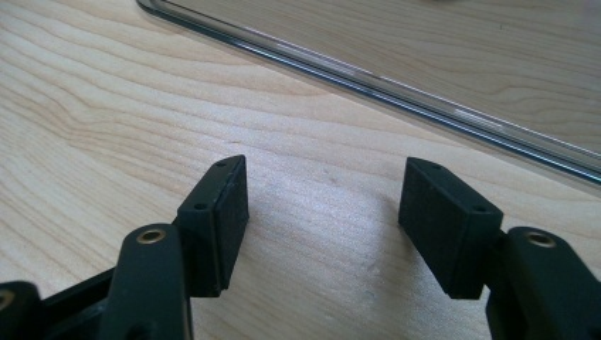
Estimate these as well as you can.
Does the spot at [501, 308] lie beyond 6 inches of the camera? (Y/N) N
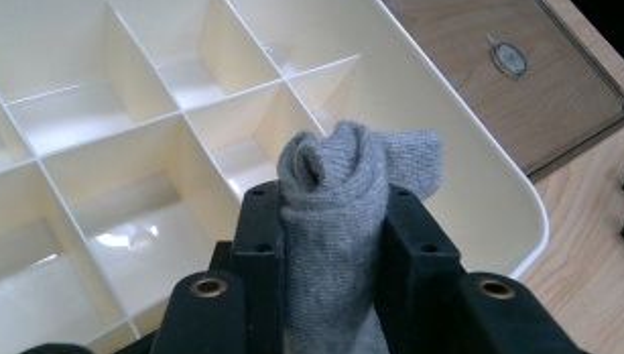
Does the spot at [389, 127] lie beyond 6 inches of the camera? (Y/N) Y
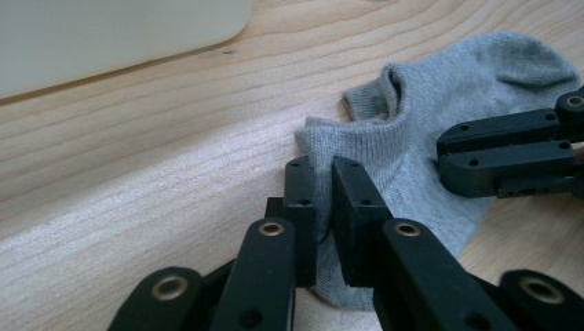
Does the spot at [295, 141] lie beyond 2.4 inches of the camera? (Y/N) Y
